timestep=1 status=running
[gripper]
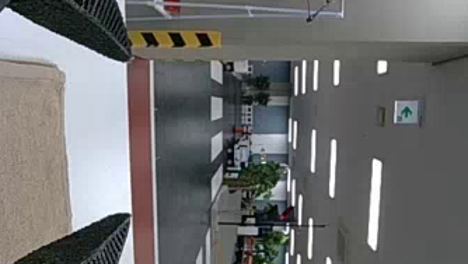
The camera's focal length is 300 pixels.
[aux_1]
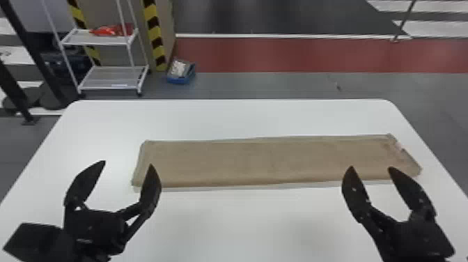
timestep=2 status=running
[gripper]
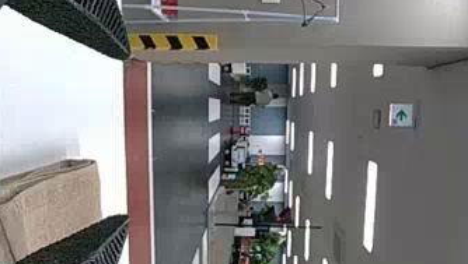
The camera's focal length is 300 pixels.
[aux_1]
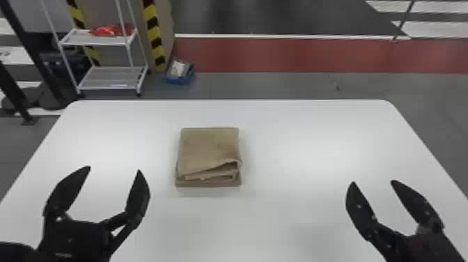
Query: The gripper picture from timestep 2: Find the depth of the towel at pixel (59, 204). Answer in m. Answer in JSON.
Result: {"answer_m": 0.39}
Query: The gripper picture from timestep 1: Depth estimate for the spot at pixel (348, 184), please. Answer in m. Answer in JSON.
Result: {"answer_m": 5.38}
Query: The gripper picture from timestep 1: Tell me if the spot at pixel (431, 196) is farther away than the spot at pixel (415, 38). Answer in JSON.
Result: {"answer": true}
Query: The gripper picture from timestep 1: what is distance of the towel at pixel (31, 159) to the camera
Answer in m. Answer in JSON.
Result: {"answer_m": 0.37}
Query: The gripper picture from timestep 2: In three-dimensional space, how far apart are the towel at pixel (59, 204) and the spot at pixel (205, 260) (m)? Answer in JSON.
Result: {"answer_m": 6.55}
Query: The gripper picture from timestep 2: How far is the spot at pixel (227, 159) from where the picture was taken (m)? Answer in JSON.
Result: {"answer_m": 10.00}
